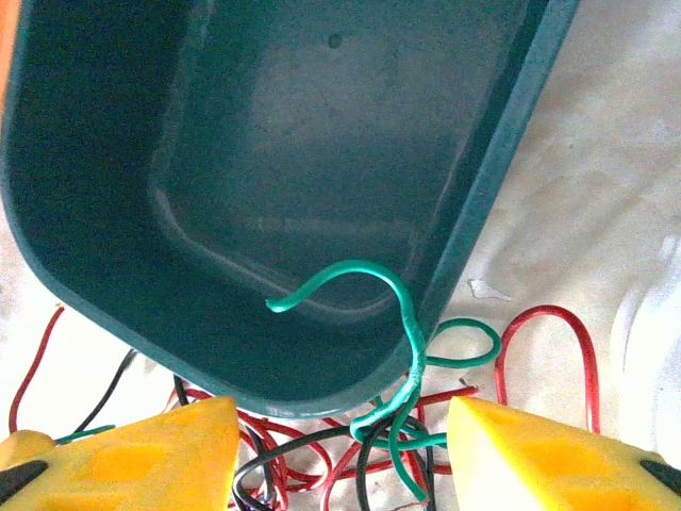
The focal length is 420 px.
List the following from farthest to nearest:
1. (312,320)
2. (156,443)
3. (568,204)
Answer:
(312,320) → (568,204) → (156,443)

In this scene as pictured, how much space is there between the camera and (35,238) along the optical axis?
15.0 cm

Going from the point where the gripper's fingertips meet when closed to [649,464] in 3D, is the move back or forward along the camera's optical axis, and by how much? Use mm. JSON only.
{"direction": "back", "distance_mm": 30}

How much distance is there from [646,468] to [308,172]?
147mm

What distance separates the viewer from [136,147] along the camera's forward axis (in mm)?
193

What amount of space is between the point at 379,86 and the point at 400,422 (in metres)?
0.13

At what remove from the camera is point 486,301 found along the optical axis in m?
0.16

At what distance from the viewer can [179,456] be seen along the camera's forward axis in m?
0.07

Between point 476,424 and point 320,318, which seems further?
point 320,318

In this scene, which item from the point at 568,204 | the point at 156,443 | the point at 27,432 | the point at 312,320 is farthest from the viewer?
the point at 312,320

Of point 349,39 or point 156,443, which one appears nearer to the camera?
point 156,443

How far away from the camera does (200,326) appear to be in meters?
0.14

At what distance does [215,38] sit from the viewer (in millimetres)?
187

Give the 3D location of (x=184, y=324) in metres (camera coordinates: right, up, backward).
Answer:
(-0.053, -0.022, -0.142)

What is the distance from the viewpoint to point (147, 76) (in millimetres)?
184

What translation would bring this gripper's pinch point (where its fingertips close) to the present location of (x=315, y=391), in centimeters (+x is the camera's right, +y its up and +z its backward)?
(-0.8, -0.2, -2.5)

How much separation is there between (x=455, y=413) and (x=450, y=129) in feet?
0.35

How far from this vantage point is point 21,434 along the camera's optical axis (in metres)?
0.13

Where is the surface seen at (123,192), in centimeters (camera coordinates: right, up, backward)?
(-10.0, 3.1, -19.2)

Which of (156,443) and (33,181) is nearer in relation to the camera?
(156,443)

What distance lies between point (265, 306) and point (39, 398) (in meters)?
0.18

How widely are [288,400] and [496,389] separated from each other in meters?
0.09

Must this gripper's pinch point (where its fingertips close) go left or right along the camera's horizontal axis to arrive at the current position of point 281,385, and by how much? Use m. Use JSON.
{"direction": "left", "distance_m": 0.018}

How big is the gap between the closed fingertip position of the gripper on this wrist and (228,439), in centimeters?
2.5

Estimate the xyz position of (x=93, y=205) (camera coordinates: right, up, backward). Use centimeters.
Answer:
(-10.5, 2.3, -17.6)

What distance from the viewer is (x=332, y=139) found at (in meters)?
0.17

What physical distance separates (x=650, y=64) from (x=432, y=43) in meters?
0.07
